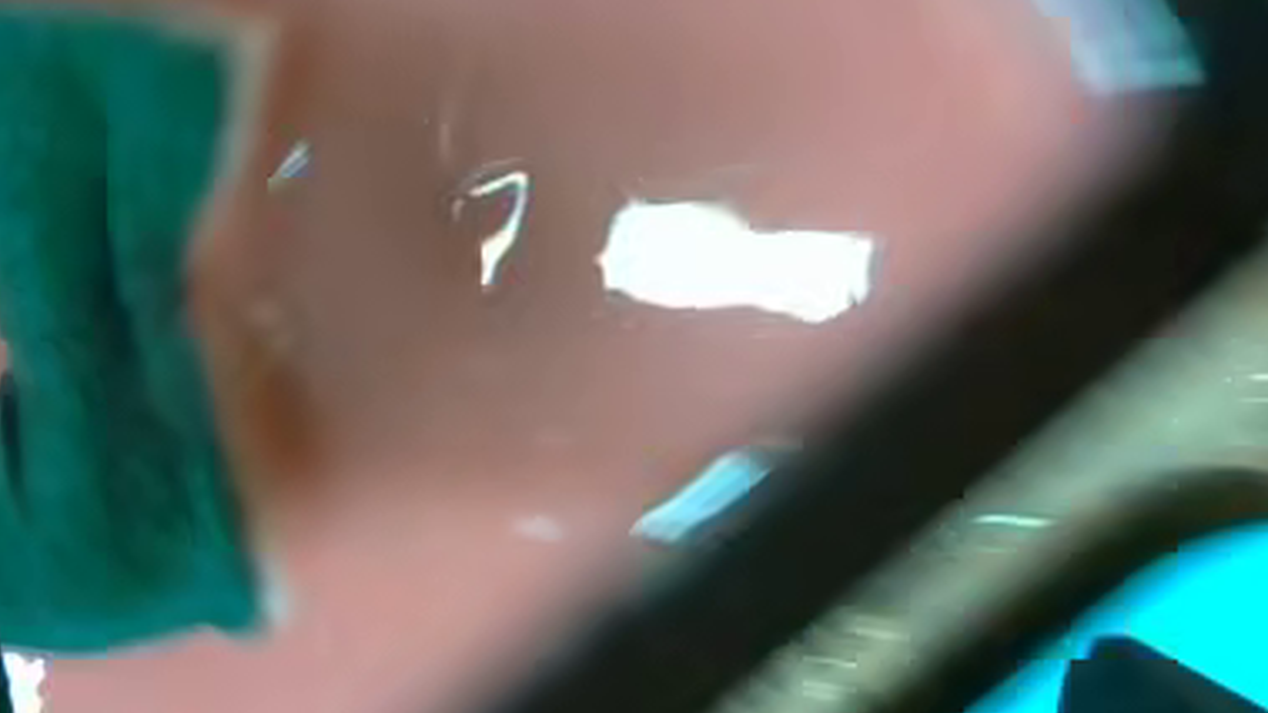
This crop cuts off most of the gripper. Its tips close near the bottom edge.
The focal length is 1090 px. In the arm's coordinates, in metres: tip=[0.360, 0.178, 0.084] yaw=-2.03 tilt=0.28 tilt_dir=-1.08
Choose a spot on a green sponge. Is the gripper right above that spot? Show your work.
Green sponge: at (55, 108)
Going straight down, the gripper lands at: (446, 396)
Offset right in the image ≈ -0.052 m
Offset up in the image ≈ 0.047 m
Image right, in the arm's axes = (cos(yaw), sin(yaw)) = (cos(-2.03), sin(-2.03)) = (-0.443, -0.896)
Image up, in the arm's axes = (-sin(yaw), cos(yaw)) = (0.896, -0.443)
Move = offset right × image right + offset up × image up = -0.052 × (-0.443, -0.896) + 0.047 × (0.896, -0.443) = (0.065, 0.026) m
Goal = tip + move = (0.360, 0.178) + (0.065, 0.026) = (0.425, 0.204) m
Length of the move = √(0.065² + 0.026²) = 0.070 m
Lined up (within 0.02 m)? 0.070 ≥ 0.02, so no
